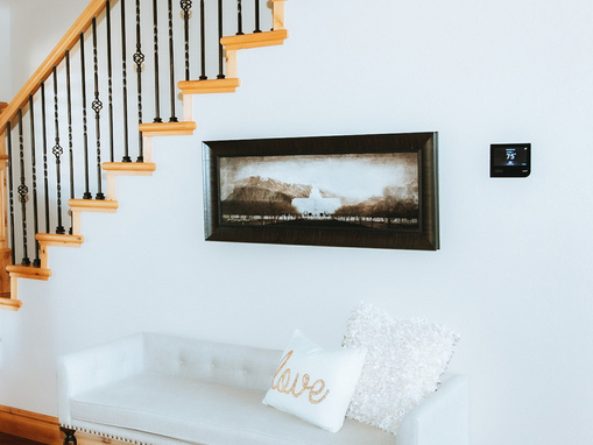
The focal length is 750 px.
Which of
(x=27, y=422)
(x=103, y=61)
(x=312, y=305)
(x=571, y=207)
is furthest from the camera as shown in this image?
(x=103, y=61)

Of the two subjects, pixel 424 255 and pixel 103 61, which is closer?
pixel 424 255

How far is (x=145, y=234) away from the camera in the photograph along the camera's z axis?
3.77 m

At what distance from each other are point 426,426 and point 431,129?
1.15 m

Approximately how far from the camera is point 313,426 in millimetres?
2847

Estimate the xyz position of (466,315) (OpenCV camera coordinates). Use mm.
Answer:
(660, 361, 3008)

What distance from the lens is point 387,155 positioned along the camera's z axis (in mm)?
3043

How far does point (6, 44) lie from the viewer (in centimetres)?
557

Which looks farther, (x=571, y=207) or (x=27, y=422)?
(x=27, y=422)

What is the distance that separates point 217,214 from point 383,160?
2.83 feet

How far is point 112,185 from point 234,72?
92 cm

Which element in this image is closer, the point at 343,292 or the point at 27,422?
the point at 343,292

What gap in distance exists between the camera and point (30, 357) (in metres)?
4.21

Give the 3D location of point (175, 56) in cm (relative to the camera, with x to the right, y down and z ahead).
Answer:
(-77, -105, 468)

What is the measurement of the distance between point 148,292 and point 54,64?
4.45 ft

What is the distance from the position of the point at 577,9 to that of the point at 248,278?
175 centimetres

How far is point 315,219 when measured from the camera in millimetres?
3239

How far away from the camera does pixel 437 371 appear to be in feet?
9.34

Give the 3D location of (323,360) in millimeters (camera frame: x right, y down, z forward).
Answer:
(99, 532, 2925)

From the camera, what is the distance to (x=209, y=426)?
9.58 feet

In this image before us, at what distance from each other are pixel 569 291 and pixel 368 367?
2.57 feet

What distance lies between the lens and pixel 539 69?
2812 mm

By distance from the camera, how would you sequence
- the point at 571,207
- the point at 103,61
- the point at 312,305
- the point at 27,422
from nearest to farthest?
the point at 571,207
the point at 312,305
the point at 27,422
the point at 103,61
